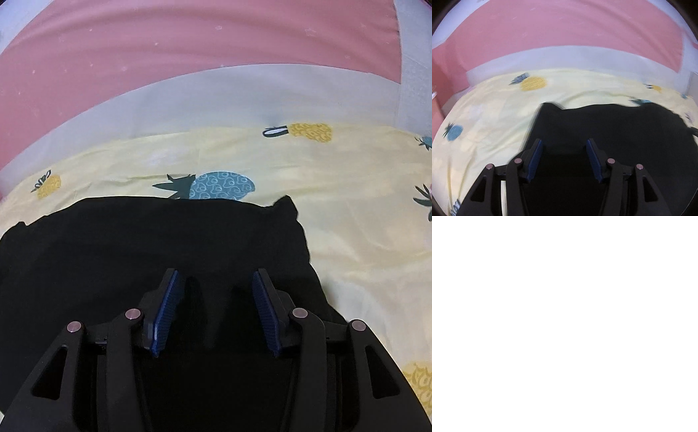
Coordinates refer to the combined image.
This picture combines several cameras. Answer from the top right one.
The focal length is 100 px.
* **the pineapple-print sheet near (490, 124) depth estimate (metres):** 0.251
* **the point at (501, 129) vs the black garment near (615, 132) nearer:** black garment near (615, 132)
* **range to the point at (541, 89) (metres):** 0.374
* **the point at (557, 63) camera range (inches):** 18.3
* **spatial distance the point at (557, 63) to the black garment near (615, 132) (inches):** 17.4
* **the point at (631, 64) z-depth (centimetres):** 43.1
